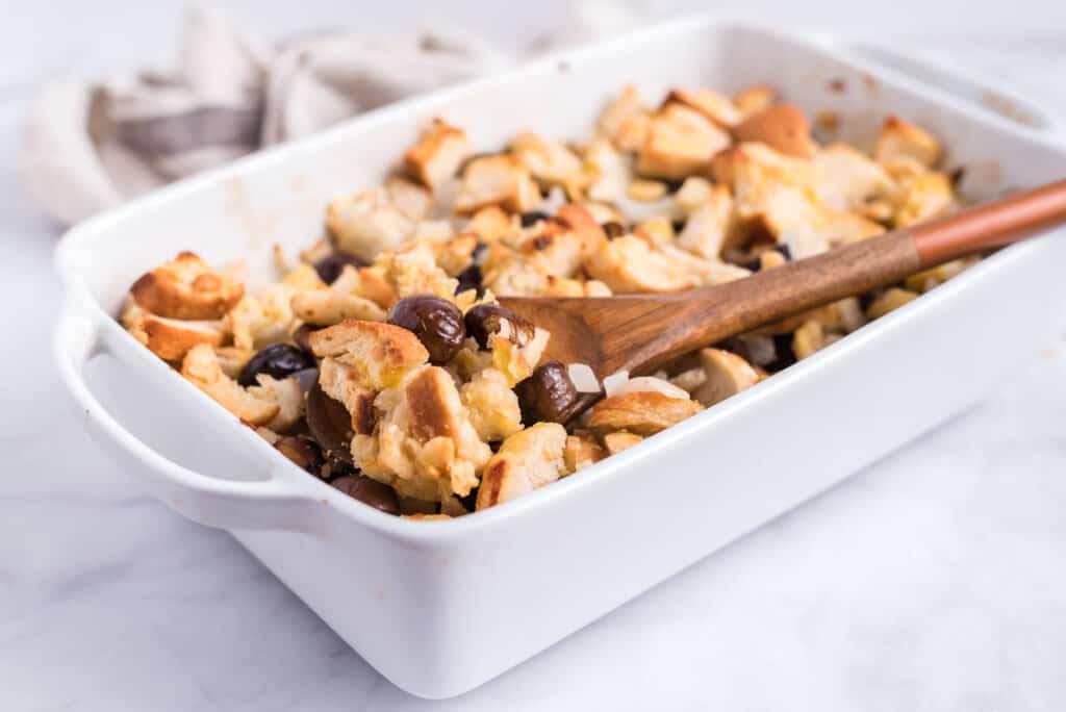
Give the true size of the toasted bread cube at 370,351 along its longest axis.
38 mm.

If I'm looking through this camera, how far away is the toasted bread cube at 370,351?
619 mm.

